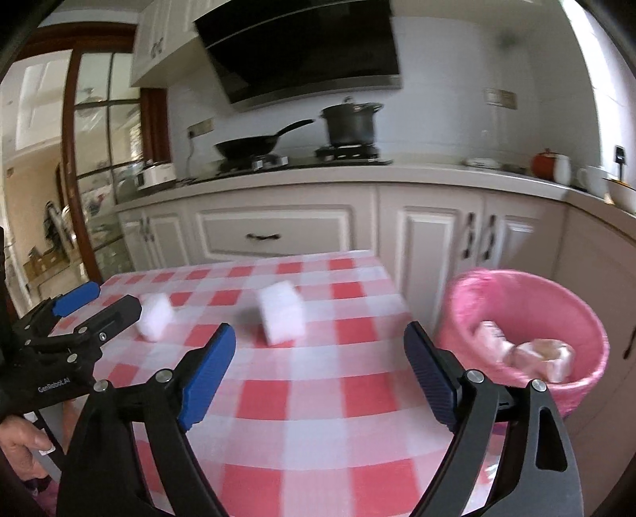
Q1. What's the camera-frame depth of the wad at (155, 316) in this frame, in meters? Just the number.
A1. 0.316

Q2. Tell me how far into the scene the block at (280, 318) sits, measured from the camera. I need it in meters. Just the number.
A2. 0.288

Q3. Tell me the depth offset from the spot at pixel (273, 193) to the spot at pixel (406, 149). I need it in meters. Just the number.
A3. 0.295

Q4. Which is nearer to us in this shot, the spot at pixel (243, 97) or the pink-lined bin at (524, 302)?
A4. pink-lined bin at (524, 302)

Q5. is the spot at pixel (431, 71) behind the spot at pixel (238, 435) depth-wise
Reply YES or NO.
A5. YES

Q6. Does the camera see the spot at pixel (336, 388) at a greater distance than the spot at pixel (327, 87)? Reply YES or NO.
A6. NO

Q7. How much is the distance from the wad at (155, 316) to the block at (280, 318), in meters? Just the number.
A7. 0.213

